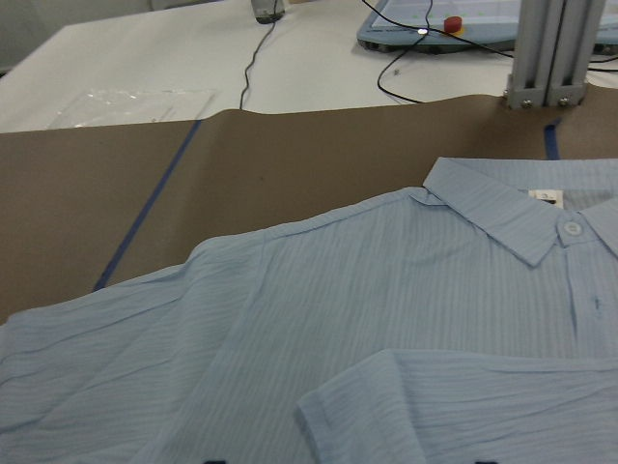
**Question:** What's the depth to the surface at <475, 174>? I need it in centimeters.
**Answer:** The surface at <475, 174> has a depth from the camera of 40 cm.

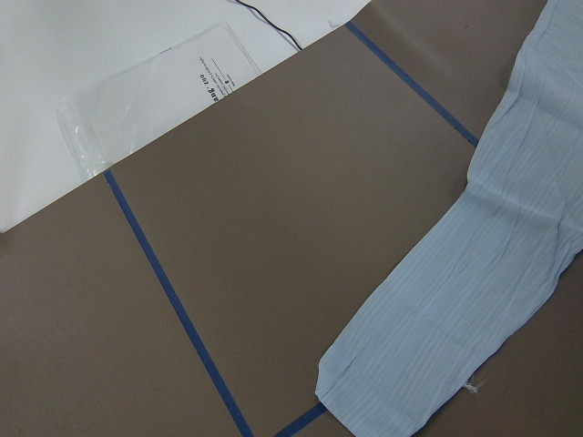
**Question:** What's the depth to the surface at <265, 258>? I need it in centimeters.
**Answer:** The surface at <265, 258> has a depth from the camera of 49 cm.

